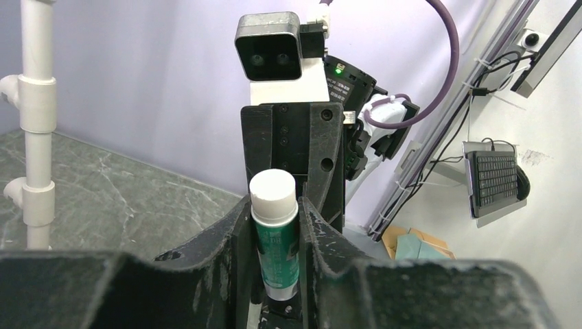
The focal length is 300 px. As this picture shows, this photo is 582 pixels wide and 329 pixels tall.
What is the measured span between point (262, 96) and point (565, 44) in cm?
71.3

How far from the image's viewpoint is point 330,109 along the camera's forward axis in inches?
7.50

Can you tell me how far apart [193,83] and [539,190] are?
1.215 m

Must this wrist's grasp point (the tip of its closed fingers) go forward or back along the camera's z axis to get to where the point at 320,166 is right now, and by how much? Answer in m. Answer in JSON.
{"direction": "forward", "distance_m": 0.035}

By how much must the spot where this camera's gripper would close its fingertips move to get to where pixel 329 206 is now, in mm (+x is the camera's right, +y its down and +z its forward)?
(33, 10, 50)

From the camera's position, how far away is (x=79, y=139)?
0.799 meters

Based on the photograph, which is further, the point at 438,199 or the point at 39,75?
the point at 438,199

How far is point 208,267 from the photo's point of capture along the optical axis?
6.3cm

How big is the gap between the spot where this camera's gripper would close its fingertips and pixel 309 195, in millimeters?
35

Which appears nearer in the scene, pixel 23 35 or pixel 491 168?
pixel 23 35

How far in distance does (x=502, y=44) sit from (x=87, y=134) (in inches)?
42.73

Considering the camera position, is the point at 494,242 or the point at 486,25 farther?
the point at 494,242

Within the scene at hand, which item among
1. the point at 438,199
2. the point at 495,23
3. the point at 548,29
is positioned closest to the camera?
the point at 548,29

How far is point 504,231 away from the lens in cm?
113.2

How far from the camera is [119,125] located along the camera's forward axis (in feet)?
2.716

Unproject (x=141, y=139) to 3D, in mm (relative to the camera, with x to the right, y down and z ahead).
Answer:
(-427, -77, 843)

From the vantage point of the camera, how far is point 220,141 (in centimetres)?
82.9

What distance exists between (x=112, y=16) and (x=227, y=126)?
1.223 feet

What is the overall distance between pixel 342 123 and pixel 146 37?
713 mm

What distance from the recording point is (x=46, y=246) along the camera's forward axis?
446 millimetres

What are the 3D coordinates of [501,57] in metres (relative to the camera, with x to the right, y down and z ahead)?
(0.458, -0.237, 0.636)

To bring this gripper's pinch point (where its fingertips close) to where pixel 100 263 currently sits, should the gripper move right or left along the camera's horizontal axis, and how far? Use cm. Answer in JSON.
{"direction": "left", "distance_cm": 1.6}

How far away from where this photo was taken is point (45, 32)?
31.1 centimetres

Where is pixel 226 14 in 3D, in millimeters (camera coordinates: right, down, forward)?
(-147, -352, 684)

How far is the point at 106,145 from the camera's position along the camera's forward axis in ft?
2.822

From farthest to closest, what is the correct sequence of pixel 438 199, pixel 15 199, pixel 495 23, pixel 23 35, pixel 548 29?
1. pixel 438 199
2. pixel 495 23
3. pixel 548 29
4. pixel 15 199
5. pixel 23 35

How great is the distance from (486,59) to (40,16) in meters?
0.789
